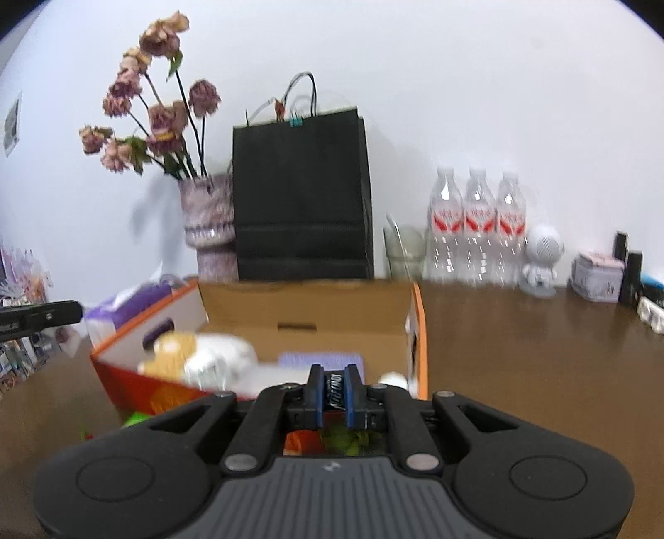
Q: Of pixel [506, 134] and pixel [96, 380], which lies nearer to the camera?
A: pixel [96, 380]
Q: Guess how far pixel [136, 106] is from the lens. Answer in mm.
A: 625
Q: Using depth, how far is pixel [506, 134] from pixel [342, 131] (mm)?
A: 324
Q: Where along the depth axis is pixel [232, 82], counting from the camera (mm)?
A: 554
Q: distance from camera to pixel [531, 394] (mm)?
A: 266
